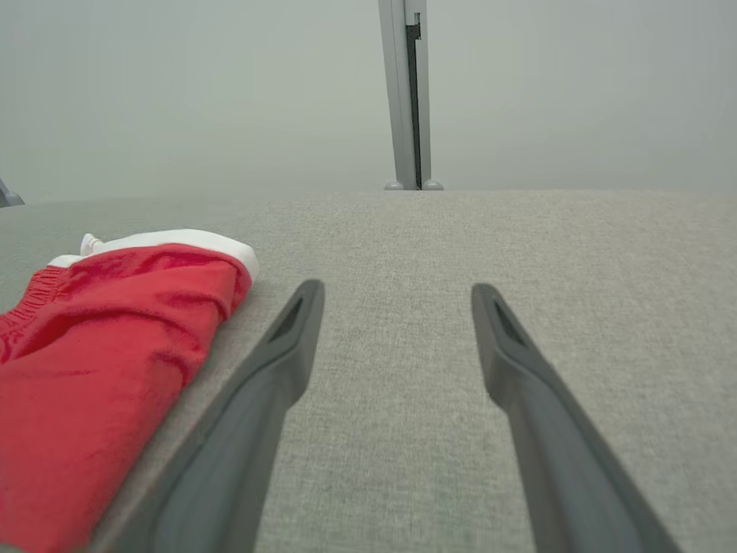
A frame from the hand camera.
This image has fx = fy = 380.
For pixel (x=645, y=346) versus pixel (x=722, y=516), the deeper object is pixel (x=645, y=346).
Between pixel (x=615, y=197) and pixel (x=264, y=154), the nearer to the camera turns out to be pixel (x=615, y=197).
Pixel (x=509, y=63) sits 524 millimeters from the camera.
From the lens, pixel (x=498, y=432) is about 161 millimeters away.
